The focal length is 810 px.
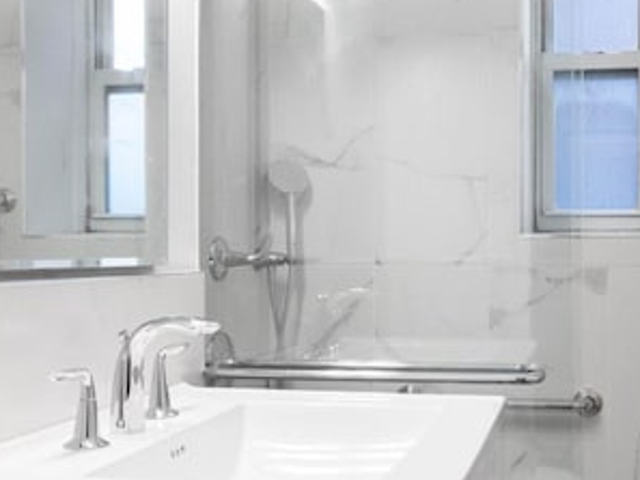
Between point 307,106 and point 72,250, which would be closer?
point 72,250

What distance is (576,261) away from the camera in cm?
149

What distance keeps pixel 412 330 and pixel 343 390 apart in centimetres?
17

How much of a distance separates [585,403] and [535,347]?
260 millimetres

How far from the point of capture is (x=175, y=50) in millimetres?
1613

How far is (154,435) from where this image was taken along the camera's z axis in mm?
1091

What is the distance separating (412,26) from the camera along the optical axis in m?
1.50

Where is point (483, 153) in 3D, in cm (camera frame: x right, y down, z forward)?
(30, -16, 148)

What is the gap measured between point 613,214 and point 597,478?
2.24 feet

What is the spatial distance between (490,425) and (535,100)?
65 centimetres

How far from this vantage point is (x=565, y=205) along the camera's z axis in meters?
1.50

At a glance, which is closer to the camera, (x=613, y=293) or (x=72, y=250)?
(x=72, y=250)

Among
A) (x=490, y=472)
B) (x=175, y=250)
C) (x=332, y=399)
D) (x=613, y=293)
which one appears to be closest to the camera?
(x=490, y=472)

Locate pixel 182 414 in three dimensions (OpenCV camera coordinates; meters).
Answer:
(-0.20, 0.26, 1.24)

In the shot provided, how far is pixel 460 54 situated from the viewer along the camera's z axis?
4.86 feet

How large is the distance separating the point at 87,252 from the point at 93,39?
314 mm

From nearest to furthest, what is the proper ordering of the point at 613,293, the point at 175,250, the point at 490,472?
1. the point at 490,472
2. the point at 175,250
3. the point at 613,293

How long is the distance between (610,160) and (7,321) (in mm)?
1386

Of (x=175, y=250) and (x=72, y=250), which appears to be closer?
(x=72, y=250)

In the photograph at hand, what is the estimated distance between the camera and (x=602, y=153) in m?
1.78

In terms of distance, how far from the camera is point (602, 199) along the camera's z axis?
6.13 feet

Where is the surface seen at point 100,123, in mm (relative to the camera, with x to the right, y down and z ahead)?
(-321, -170, 1321)

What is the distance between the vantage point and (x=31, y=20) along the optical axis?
1.17 meters
